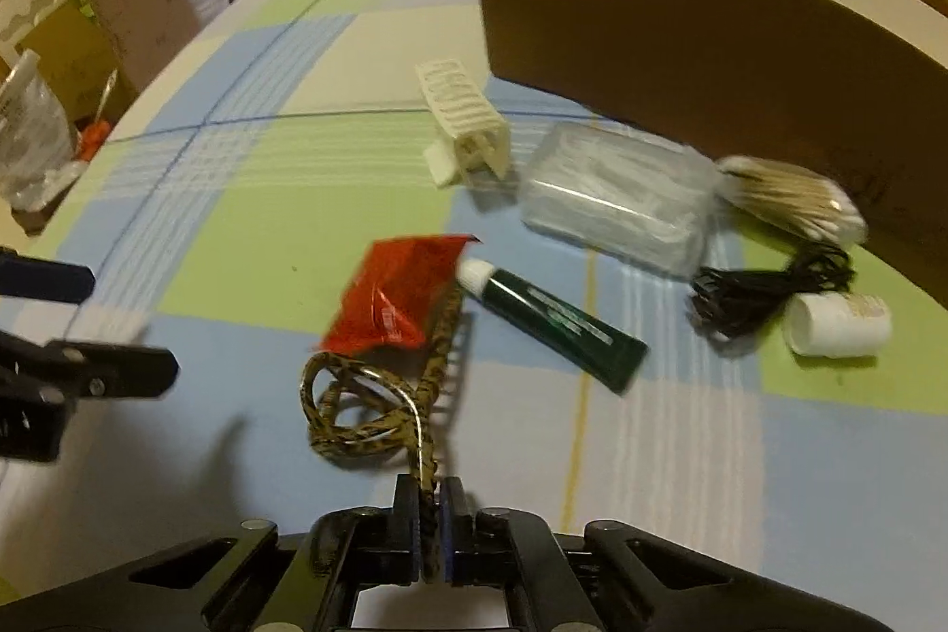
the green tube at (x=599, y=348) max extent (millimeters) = 82
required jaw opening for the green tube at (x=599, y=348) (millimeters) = 18
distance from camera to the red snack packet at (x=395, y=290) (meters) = 0.197
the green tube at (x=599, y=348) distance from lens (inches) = 7.4
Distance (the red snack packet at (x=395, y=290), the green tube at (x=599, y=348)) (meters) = 0.082
